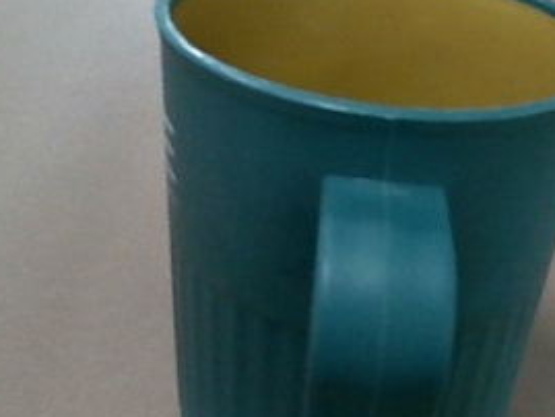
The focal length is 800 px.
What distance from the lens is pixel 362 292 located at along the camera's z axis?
0.100m

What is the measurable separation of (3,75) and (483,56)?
0.747 feet

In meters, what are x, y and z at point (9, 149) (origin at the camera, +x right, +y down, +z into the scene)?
(-0.090, -0.020, 0.284)

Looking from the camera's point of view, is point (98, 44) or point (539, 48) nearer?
point (539, 48)

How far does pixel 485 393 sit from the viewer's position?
0.487 ft

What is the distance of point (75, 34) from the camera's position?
0.379 metres

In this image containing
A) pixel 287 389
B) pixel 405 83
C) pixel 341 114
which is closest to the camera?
pixel 341 114

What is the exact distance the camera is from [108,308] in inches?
8.45

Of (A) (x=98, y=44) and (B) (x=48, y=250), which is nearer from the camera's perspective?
(B) (x=48, y=250)

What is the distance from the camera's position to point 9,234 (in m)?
0.241

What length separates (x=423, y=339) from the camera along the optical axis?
100 millimetres

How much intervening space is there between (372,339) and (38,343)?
0.413ft

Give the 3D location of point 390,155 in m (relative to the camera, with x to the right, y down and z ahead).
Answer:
(0.016, -0.007, 0.112)

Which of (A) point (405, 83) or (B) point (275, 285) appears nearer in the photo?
(B) point (275, 285)

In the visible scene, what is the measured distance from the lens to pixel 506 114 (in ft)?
0.368

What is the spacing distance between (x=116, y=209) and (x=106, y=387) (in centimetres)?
7.6

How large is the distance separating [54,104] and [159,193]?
0.077 meters

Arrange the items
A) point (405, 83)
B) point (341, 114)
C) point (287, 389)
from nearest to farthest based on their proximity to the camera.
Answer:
point (341, 114) → point (287, 389) → point (405, 83)

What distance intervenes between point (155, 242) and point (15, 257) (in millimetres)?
38

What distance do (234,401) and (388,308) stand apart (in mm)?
59

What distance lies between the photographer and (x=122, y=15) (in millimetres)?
406

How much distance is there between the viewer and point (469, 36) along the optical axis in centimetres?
17.1

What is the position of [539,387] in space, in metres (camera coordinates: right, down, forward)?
(0.065, 0.045, 0.194)
